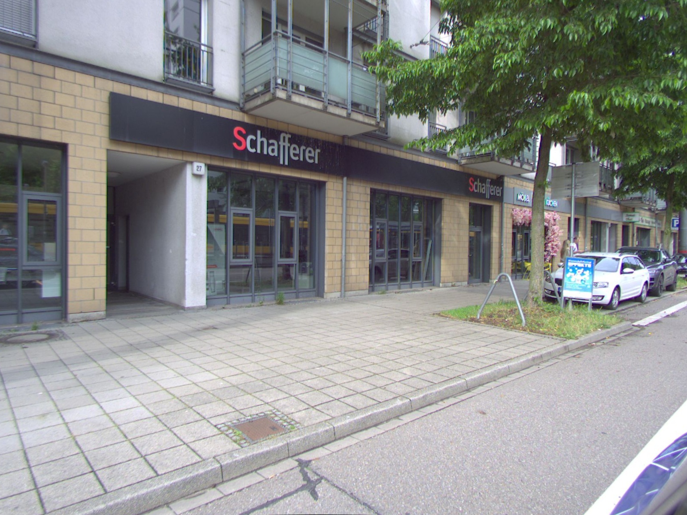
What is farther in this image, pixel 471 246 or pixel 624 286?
pixel 471 246

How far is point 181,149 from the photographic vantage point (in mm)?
8265

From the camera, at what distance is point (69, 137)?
6.99m

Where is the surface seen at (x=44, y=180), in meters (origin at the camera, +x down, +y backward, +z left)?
(-1.67, -9.33, 6.78)

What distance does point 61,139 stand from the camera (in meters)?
6.92

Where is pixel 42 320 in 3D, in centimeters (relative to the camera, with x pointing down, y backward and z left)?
(105, -714, 523)

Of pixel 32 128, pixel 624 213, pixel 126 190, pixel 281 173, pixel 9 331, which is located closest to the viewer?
pixel 9 331

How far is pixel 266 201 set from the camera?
1969 centimetres

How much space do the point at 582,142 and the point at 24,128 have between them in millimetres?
12381

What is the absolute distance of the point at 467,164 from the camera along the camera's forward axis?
15.4m

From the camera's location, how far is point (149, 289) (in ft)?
33.6

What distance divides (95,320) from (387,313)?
219 inches

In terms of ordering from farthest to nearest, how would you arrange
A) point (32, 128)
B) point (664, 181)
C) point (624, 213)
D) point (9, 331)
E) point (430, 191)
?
1. point (624, 213)
2. point (664, 181)
3. point (430, 191)
4. point (32, 128)
5. point (9, 331)

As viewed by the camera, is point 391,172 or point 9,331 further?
point 391,172

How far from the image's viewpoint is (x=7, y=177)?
10441 mm

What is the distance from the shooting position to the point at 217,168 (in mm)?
9251

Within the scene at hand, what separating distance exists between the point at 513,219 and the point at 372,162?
28.9 feet

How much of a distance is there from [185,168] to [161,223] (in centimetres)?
171

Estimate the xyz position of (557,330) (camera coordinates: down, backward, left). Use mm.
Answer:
(1262, -7891, -3837)

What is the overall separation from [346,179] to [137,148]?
526 cm

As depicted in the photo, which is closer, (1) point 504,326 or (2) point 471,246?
(1) point 504,326

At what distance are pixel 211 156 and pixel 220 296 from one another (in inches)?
117

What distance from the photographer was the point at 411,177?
515 inches
